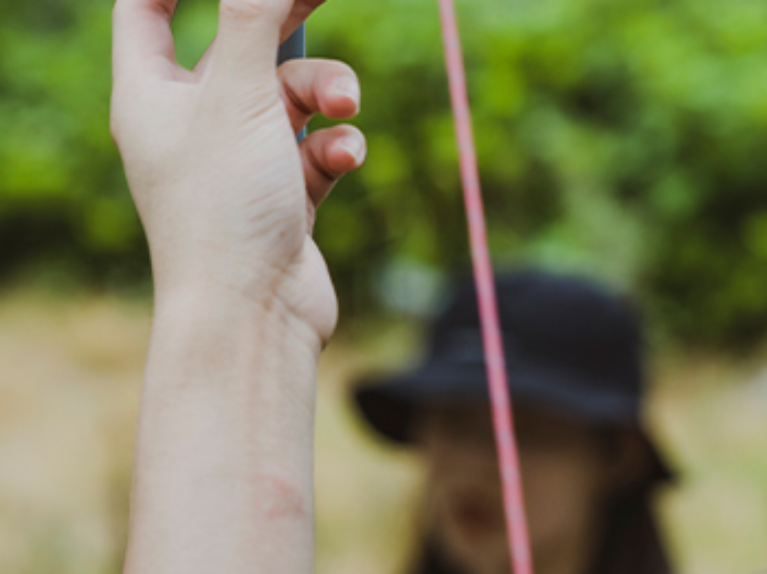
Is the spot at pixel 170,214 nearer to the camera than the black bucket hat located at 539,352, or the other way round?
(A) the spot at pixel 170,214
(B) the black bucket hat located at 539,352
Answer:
(A)
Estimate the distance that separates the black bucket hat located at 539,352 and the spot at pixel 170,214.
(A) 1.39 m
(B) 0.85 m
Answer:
(A)
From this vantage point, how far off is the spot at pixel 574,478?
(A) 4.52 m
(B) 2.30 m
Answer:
(B)
